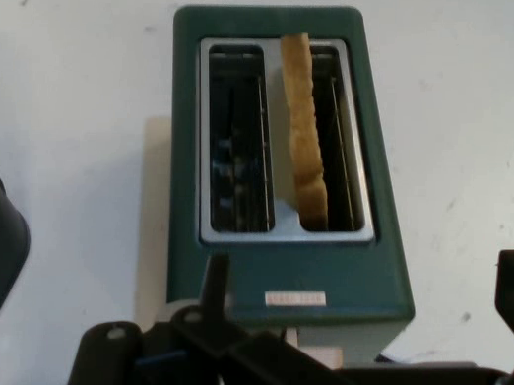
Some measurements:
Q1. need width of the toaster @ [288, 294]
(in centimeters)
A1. 12.3 cm wide.

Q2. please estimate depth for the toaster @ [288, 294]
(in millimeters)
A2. I'd estimate 298 mm.

